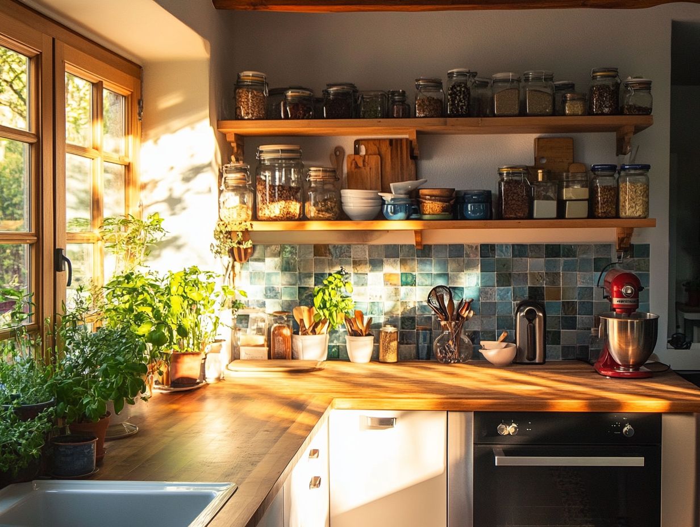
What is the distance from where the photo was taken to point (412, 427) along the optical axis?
105 inches

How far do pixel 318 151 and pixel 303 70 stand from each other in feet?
1.18

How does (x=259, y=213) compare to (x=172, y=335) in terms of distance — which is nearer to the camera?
(x=172, y=335)

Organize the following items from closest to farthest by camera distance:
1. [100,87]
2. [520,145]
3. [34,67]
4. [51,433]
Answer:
[51,433]
[34,67]
[100,87]
[520,145]

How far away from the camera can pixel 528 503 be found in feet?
8.59

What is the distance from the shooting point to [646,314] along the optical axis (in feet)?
9.62

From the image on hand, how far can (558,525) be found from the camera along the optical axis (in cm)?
262

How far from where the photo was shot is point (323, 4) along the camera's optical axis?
3006 mm

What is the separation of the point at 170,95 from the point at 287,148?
19.9 inches

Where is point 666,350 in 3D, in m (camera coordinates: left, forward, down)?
(-1.34, 3.25, 0.37)

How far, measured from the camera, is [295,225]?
308 cm

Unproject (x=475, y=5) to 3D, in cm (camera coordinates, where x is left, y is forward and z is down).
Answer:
(-49, 303, -102)

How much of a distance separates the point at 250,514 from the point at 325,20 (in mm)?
2341

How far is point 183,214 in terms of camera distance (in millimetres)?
3078

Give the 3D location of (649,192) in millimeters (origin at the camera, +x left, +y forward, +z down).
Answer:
(-1263, 3240, -298)

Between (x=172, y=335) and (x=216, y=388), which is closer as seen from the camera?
(x=172, y=335)

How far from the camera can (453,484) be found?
266 centimetres

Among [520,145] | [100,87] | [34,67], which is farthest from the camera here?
[520,145]

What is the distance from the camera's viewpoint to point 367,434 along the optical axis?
2691mm

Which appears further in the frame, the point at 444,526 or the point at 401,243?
the point at 401,243

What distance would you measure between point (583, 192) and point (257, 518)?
6.40 ft

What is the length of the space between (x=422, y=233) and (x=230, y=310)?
88cm

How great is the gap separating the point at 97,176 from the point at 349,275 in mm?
1153
